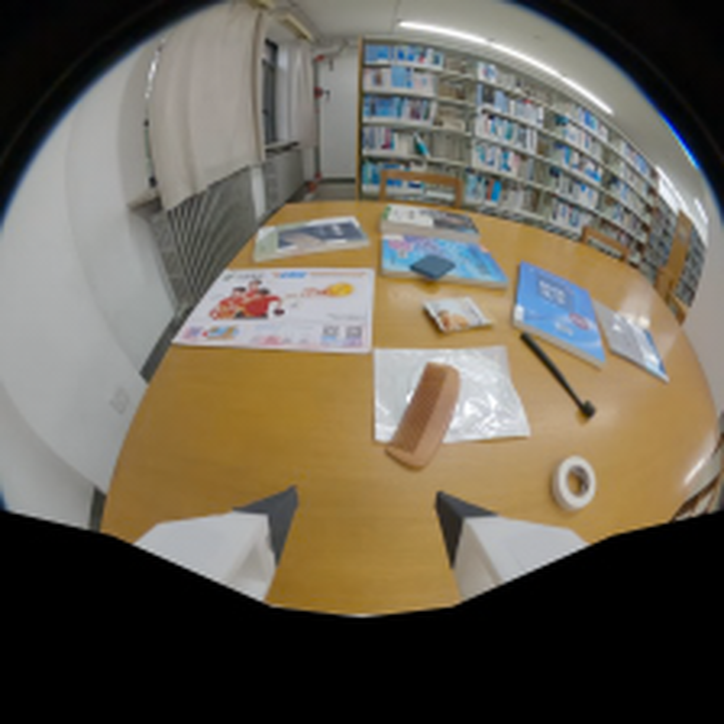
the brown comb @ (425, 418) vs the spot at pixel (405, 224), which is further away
the spot at pixel (405, 224)

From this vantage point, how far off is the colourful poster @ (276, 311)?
roughly 42.6 cm

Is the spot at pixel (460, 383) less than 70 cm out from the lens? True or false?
true

